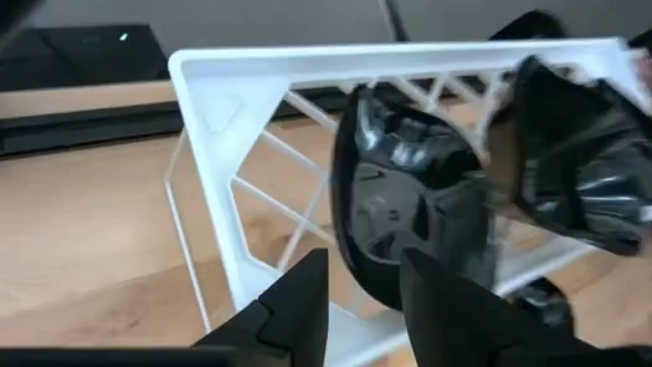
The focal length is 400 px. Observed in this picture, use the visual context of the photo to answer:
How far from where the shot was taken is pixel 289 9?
154.1 centimetres

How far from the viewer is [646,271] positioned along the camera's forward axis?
0.526m

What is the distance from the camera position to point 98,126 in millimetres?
277

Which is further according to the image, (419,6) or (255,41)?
(419,6)

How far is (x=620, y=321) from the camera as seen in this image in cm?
47.4

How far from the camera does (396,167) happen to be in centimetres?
17.9

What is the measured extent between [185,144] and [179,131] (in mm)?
16

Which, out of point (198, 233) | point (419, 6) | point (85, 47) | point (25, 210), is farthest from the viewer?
point (419, 6)

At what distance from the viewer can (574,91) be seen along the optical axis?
0.746ft

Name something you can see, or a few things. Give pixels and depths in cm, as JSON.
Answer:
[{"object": "end plate", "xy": [396, 208], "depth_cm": 17.5}]

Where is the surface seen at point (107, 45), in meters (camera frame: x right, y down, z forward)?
(-0.361, -0.227, 0.673)

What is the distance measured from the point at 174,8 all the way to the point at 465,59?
133.0 cm

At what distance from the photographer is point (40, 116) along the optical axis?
264mm

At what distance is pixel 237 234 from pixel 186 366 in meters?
0.129

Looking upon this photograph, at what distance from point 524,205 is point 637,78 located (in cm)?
23.1

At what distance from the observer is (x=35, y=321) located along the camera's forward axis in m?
0.249

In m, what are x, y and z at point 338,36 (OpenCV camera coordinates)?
(0.049, -0.574, 1.604)

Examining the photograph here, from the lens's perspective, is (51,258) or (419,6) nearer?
(51,258)
